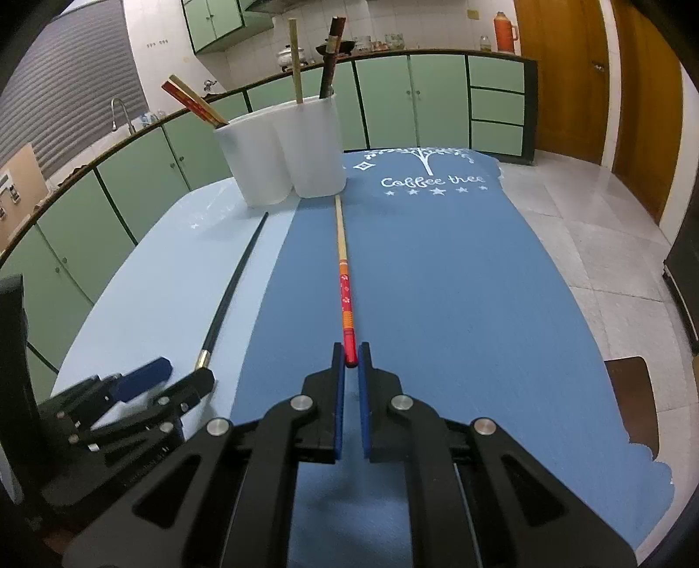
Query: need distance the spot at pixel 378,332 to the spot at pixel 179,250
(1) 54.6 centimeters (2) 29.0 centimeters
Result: (2)
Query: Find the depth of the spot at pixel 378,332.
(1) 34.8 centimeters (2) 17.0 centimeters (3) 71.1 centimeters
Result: (2)
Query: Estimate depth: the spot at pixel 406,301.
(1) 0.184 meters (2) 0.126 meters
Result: (1)
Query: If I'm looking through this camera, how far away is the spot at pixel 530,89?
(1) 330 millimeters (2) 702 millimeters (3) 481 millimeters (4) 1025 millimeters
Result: (4)
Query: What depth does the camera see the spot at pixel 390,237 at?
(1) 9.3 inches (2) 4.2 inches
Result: (1)
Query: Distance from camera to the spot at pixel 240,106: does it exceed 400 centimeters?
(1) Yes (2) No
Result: (2)
